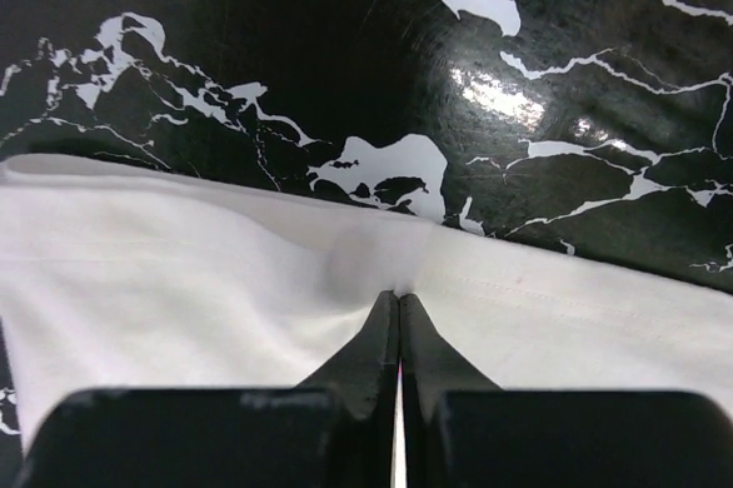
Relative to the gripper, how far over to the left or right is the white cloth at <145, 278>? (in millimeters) It comes to 77 mm to the left.
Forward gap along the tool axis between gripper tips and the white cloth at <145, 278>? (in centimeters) Approximately 0.6 cm.
